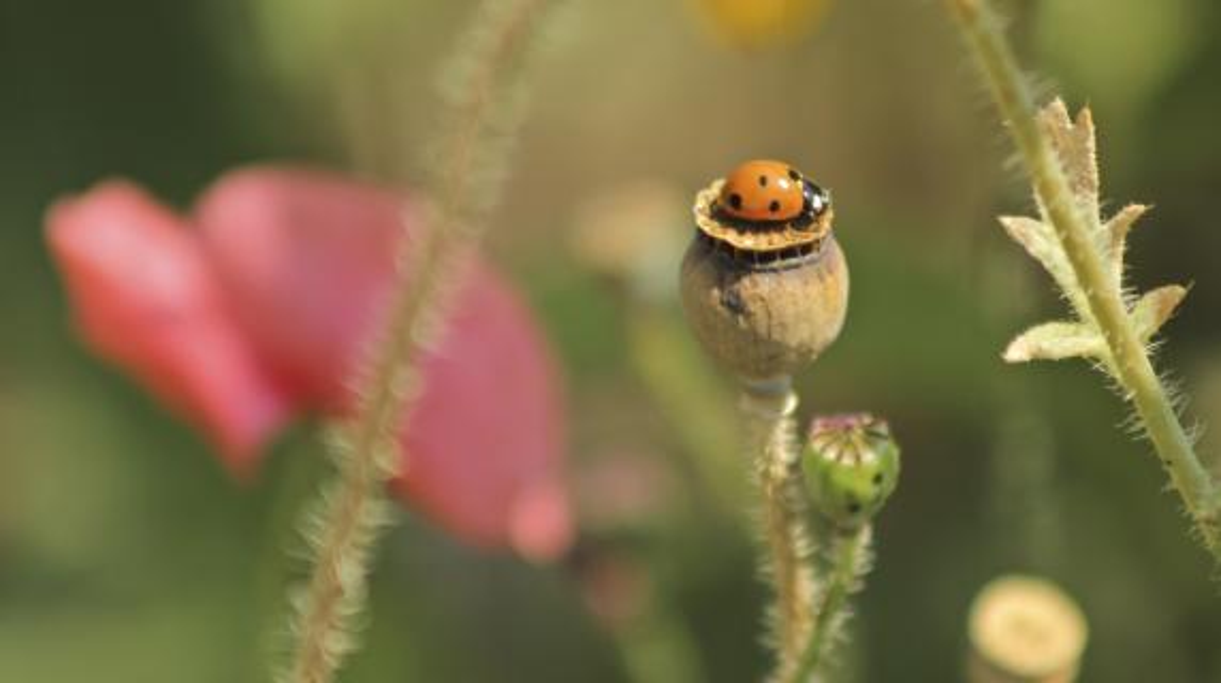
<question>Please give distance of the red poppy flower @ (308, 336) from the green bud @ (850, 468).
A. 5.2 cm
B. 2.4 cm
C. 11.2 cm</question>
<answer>C</answer>
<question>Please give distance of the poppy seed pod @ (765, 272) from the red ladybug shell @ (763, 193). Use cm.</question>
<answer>0.6 cm</answer>
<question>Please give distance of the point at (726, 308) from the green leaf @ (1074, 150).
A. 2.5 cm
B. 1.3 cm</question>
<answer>A</answer>
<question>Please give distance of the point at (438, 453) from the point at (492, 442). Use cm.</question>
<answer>0.6 cm</answer>
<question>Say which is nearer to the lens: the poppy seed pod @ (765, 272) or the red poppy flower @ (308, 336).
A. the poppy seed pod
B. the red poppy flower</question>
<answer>A</answer>
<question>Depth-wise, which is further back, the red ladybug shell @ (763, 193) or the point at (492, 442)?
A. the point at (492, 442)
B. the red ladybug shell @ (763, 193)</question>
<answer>A</answer>
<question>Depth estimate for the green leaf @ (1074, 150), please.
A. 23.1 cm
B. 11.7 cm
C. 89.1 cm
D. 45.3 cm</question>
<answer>A</answer>
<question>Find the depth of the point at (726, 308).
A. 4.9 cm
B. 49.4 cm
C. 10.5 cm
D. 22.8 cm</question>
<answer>D</answer>
